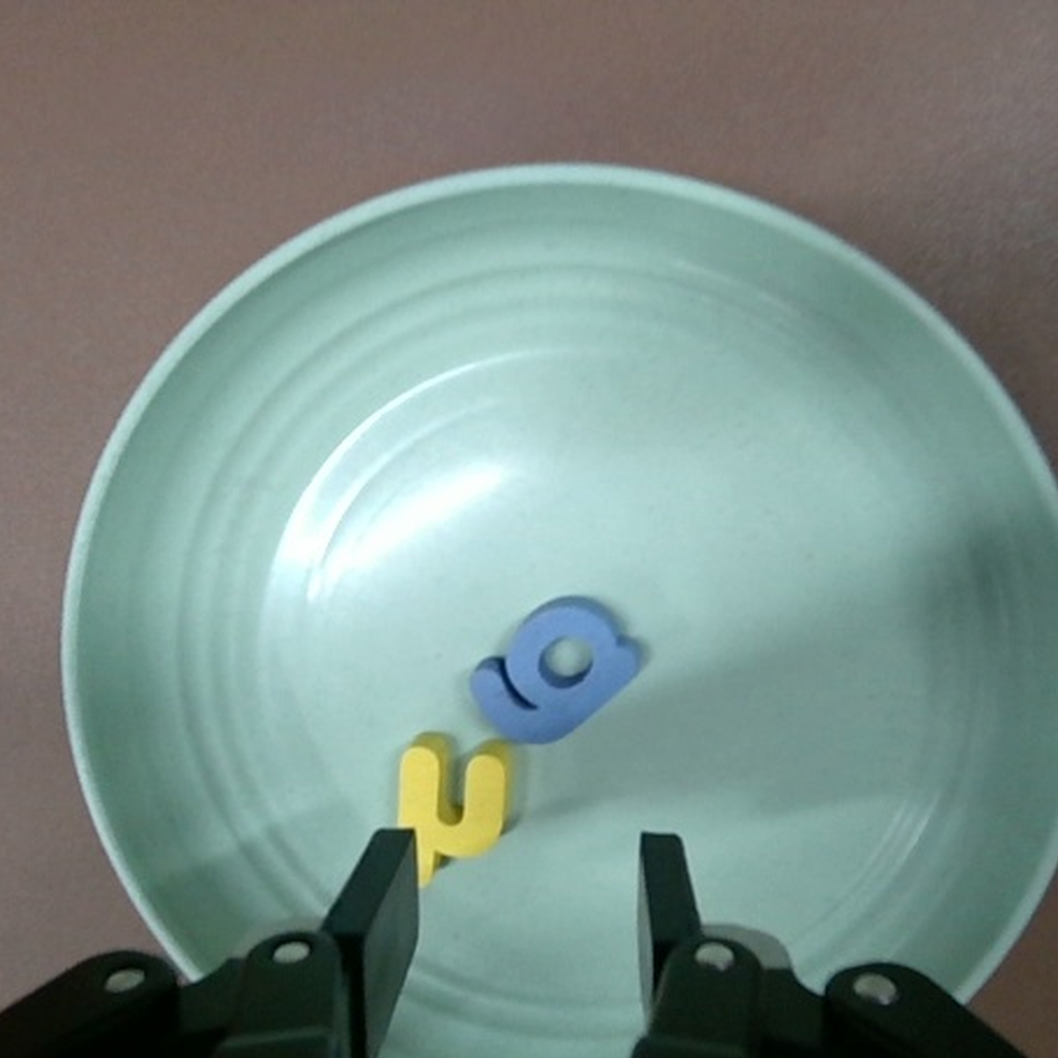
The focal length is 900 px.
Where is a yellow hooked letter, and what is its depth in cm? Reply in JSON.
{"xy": [456, 833], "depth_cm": 19.6}
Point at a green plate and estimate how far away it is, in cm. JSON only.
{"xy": [598, 326], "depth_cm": 17.9}
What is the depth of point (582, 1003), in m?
0.207
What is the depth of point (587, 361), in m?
0.182
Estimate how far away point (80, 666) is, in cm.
18.1
